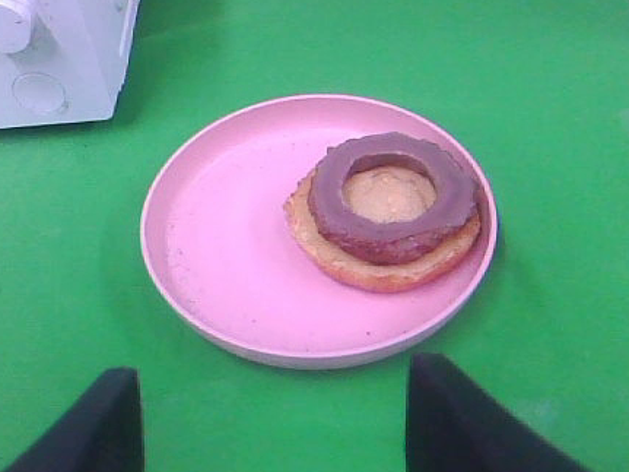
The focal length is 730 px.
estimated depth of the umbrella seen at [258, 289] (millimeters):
umbrella not found
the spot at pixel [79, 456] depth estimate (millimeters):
86
